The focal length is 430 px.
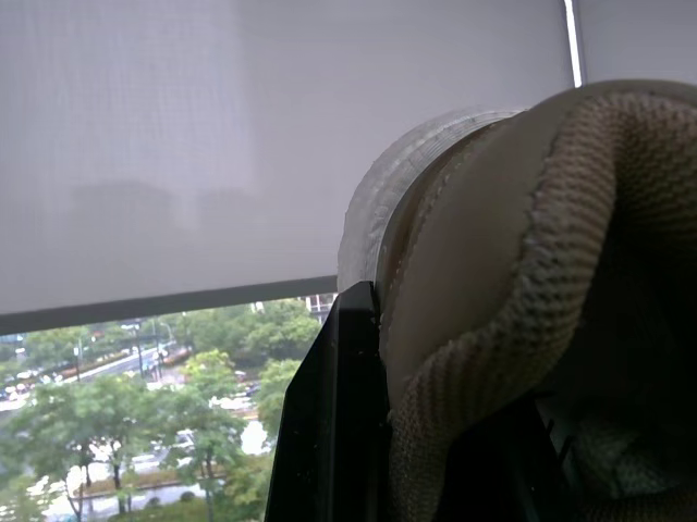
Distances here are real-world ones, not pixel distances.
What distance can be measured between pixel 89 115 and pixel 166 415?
481mm

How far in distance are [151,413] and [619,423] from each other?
29.07 inches

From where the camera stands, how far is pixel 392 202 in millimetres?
109

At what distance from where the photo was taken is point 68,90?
2.071ft

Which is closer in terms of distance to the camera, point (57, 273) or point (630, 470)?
point (630, 470)

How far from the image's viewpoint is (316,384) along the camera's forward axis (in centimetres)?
7.0

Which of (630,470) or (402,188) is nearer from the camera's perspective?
(630,470)

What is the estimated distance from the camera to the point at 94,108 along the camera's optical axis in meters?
0.646

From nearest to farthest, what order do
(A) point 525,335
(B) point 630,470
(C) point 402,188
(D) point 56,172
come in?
1. (A) point 525,335
2. (B) point 630,470
3. (C) point 402,188
4. (D) point 56,172

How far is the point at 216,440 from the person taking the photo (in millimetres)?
712

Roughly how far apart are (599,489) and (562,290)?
48 millimetres

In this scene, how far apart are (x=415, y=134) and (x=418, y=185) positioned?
0.128ft

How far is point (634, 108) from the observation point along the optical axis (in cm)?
5.4

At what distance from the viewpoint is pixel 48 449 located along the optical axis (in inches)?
25.16

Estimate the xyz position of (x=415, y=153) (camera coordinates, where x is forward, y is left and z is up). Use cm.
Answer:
(11.5, -1.7, 2.8)

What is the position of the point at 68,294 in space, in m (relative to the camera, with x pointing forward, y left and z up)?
(0.641, 0.426, -0.052)

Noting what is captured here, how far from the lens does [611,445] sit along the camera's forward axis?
75 millimetres

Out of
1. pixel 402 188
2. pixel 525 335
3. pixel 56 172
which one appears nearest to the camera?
pixel 525 335

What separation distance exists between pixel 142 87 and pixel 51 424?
21.04 inches

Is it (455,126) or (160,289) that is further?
(160,289)

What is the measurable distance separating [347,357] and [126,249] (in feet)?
2.296

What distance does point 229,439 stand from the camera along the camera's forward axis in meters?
0.718

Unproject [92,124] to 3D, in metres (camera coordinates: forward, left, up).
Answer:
(0.645, 0.393, 0.205)
